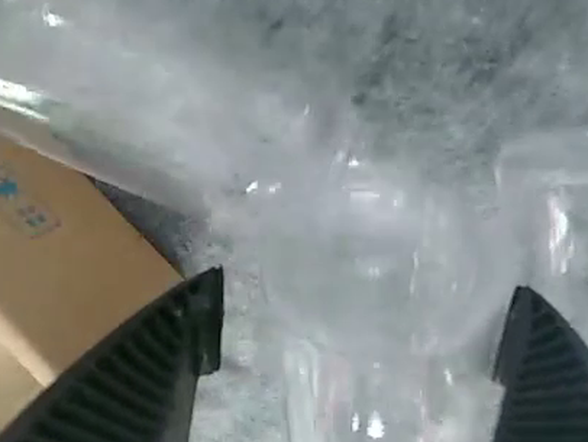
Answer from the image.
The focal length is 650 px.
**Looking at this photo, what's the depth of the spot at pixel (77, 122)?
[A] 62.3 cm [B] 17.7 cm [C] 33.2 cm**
B

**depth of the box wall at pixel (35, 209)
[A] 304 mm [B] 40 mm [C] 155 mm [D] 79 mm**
C

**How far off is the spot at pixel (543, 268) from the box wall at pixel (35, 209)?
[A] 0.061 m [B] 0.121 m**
B

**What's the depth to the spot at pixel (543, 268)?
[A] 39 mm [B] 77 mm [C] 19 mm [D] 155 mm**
D

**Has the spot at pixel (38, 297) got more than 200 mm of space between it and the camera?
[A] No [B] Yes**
A

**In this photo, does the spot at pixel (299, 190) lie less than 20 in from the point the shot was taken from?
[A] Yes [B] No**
A

